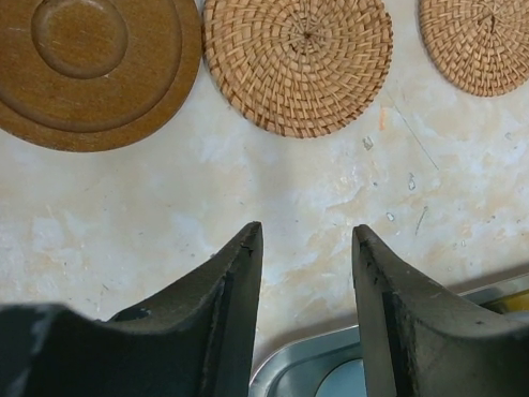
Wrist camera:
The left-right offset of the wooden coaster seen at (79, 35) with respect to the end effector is 107 mm left.
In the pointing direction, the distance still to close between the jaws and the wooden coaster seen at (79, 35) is 93 mm.
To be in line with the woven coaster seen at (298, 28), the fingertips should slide 6 mm left.
